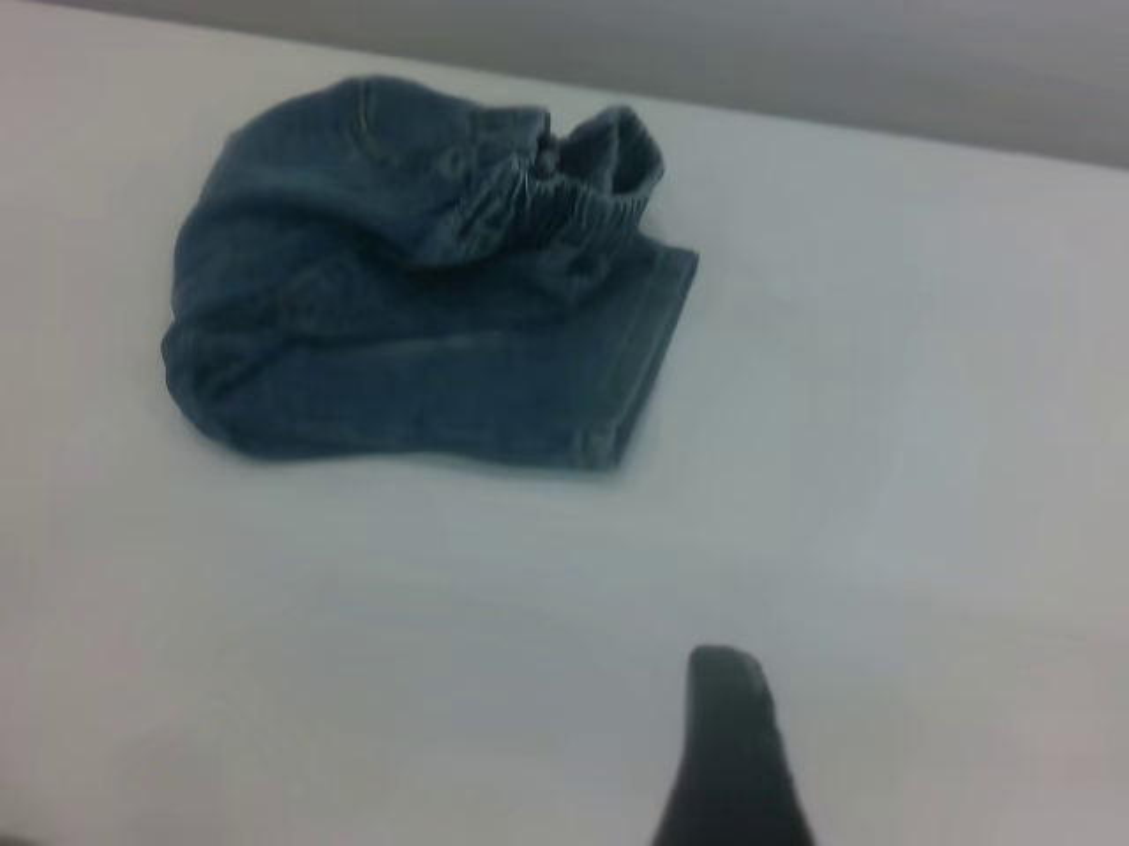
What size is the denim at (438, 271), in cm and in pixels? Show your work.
Physical size: about 29.0 cm
Edges: (174, 262), (691, 280)
Size in the image = sqrt((691 - 174)^2 + (280 - 262)^2) = 517 px
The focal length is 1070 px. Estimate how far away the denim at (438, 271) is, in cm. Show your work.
Distance = focal length * physical size / size in the image = 1070 * 29.0 / 517 = 60.0 cm
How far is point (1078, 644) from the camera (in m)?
0.495
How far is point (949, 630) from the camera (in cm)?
49.6
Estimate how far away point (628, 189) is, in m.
0.611
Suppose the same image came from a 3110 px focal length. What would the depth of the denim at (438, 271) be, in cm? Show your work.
Distance = focal length * physical size / size in the image = 3110 * 29.0 / 517 = 174.4 cm
